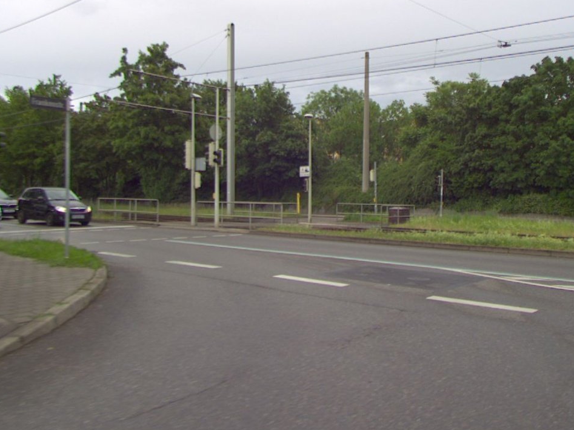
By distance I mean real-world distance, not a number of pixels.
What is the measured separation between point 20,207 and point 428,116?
112 ft

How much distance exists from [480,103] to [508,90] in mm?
1947

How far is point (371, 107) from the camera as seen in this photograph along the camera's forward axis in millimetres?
56015

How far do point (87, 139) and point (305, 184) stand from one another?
1837cm

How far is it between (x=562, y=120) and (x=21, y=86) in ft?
139

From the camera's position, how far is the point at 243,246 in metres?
15.4

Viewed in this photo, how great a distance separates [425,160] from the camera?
44293 mm

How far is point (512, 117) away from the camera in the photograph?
39.5 meters

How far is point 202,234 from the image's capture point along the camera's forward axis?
764 inches

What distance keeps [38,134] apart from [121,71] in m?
13.7

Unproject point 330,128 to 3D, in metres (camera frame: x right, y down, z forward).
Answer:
(4.87, -9.44, 67.80)

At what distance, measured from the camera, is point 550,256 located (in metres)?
13.3

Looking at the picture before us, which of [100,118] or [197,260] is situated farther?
[100,118]

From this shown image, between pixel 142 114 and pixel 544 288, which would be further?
pixel 142 114

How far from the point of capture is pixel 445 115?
42.0m

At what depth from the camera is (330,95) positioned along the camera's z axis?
214ft

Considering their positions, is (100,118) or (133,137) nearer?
(133,137)

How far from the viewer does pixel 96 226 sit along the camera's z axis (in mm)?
22917

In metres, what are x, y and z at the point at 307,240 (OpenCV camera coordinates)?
(0.60, 0.70, 17.20)

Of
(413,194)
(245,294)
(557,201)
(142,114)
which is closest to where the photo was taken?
(245,294)

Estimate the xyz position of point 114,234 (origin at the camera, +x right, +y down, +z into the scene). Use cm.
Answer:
(-538, 58, 1900)

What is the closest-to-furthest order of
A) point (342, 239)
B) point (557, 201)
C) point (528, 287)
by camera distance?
point (528, 287) < point (342, 239) < point (557, 201)

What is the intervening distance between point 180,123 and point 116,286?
33.5 meters
